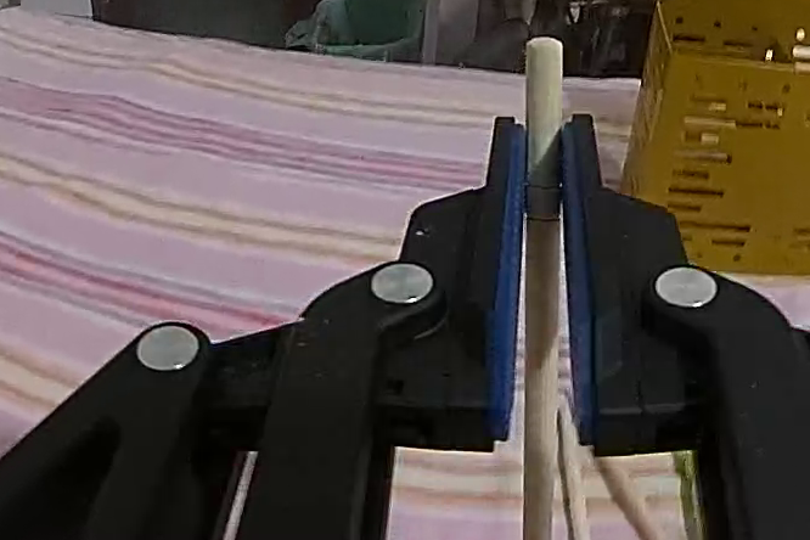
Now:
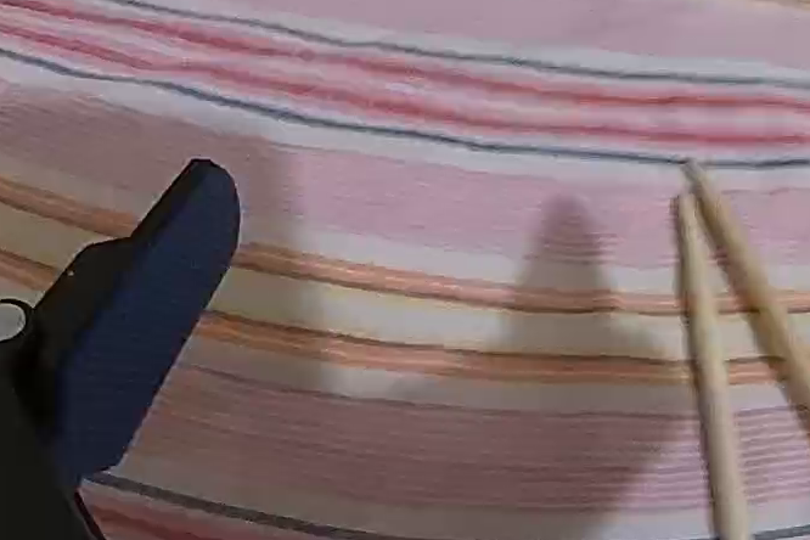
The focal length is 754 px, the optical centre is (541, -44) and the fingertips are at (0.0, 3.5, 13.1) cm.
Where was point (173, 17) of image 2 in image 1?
[238, 304]
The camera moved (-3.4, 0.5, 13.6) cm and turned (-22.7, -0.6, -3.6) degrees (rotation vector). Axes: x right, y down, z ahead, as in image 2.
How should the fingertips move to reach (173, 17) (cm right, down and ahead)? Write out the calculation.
Match in image 1: (238, 304)
Lens distortion: too large to triangulate
Depth ≈ 20.7 cm
Right of the camera ≈ -11.1 cm
Down from the camera ≈ 1.8 cm
Offset = (right, down, depth) - fingertips = (-11.1, 1.8, 20.7) - (0.0, 3.5, 13.1) = (-11.1, -1.7, 7.6) cm
Would the fingertips close on that exact spot? no
